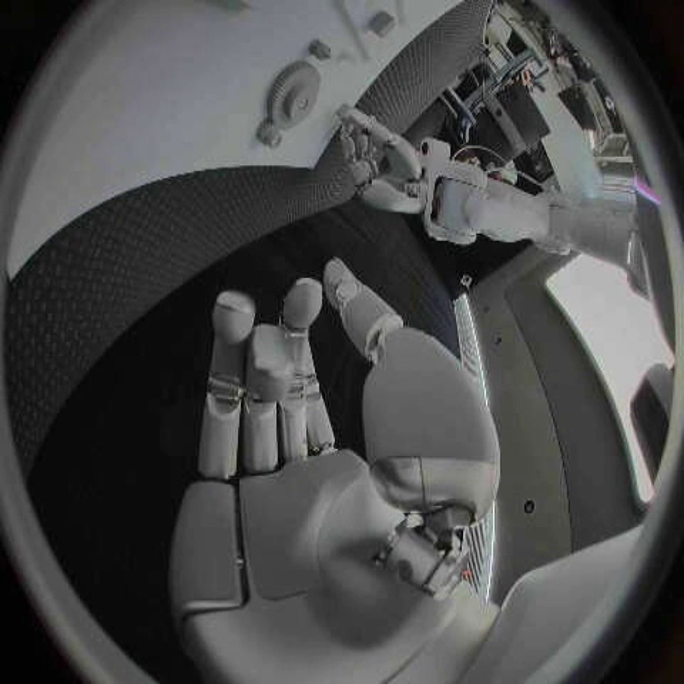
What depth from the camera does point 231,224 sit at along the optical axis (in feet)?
0.74

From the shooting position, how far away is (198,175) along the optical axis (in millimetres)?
126

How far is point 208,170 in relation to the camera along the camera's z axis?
0.13 meters

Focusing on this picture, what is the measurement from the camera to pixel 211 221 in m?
0.19

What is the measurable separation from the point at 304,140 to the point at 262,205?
0.10m

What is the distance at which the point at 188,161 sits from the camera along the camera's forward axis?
102 millimetres

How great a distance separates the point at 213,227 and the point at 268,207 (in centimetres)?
11.3

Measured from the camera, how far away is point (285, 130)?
6.49 inches

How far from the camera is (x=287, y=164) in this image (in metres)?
0.23

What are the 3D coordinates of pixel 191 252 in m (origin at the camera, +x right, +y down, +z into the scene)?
(-0.179, -0.088, 0.189)

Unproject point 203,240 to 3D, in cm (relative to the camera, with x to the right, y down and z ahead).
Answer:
(-16.6, -10.1, 19.3)

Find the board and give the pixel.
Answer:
(158, 116)

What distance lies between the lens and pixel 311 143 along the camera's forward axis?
225 millimetres
